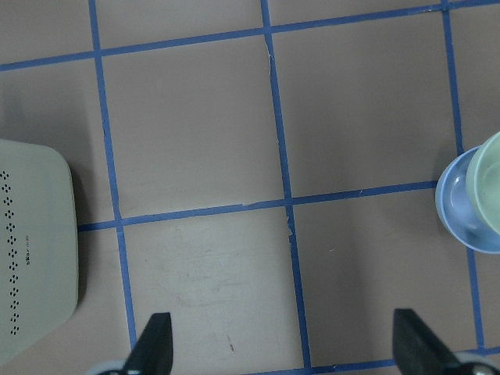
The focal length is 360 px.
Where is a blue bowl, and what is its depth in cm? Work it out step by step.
Pixel: (458, 218)
Opposite edges: (453, 161), (474, 249)
Size in pixels = √((474 − 453)² + (249 − 161)²) = 90 px
Real size ≈ 11.0 cm
Distance from the camera = focal length × real size ÷ size in pixels = 360 × 11.0 ÷ 90 = 44.0 cm
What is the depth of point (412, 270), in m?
0.50
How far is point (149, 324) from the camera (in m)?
0.13
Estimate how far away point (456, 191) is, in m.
0.45
